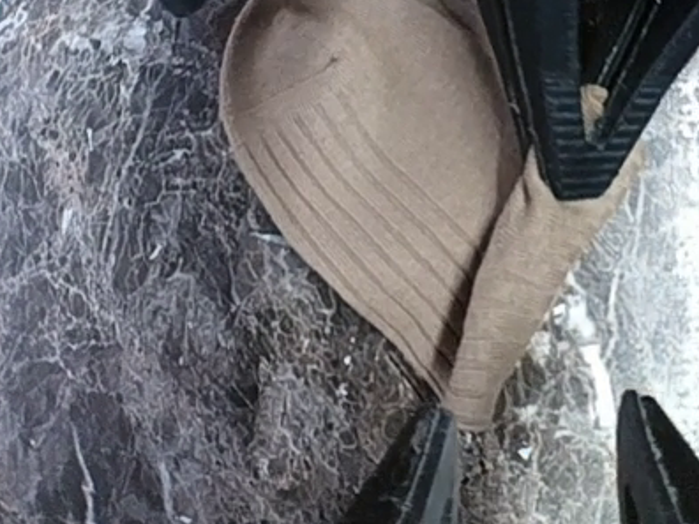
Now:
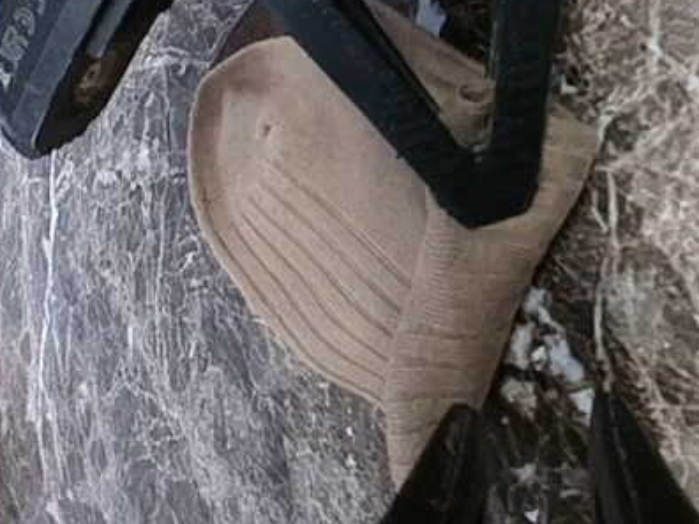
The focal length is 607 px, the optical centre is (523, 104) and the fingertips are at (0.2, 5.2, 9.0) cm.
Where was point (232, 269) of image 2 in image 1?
[258, 182]
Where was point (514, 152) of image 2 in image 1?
[617, 149]
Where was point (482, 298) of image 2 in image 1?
[560, 259]
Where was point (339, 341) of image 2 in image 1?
[383, 275]
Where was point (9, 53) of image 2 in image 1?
out of view
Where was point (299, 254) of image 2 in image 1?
[338, 186]
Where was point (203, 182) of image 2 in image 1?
[238, 89]
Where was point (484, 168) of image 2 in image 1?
[594, 155]
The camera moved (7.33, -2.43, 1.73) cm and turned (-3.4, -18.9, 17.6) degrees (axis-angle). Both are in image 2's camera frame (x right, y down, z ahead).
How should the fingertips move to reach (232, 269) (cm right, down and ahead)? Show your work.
Match in image 1: (258, 182)
Lens distortion: large, but it mostly cancels out here
Without the rotation = (258, 182) rotated by (3.4, 18.9, -17.6) degrees = (498, 182)
Parallax in x = 498 - 232 = 266 px
Pixels from centre = 498 - 523 = -25 px
Depth = (focal length * move right - pixels from centre * move ahead) / parallax = (607 * 7.33 - (-25) * 1.73) / 266 = (4449.31 - (-43.25)) / 266 = 4492.56 / 266 = 16.9 cm
Right of the camera ~ -9.1 cm
Down from the camera ~ 5.1 cm
Offset = (right, down, depth) - fingertips = (-9.1, 5.1, 16.9) - (0.2, 5.2, 9.0) = (-9.3, -0.1, 7.9) cm
Is that point where the fingertips would close? no
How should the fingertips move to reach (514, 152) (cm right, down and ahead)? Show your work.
Match in image 1: (617, 149)
Lens distortion: small
Without the rotation = (617, 149) rotated by (3.4, 18.9, -17.6) degrees = (843, 49)
Parallax in x = 843 - 514 = 329 px
Pixels from centre = 843 - 523 = 320 px
Depth = (focal length * move right - pixels from centre * move ahead) / parallax = (607 * 7.33 - 320 * 1.73) / 329 = (4449.31 - 553.6) / 329 = 3895.71 / 329 = 11.8 cm
Right of the camera = (x - centre x) * depth / focal length = (514 - 523) * 11.8 / 607 = -0.2 cm
Down from the camera = (y - centre y) * depth / focal length = (152 - 104) * 11.8 / 607 = 0.9 cm
Offset = (right, down, depth) - fingertips = (-0.2, 0.9, 11.8) - (0.2, 5.2, 9.0) = (-0.4, -4.3, 2.8) cm
Is that point where the fingertips would close? no
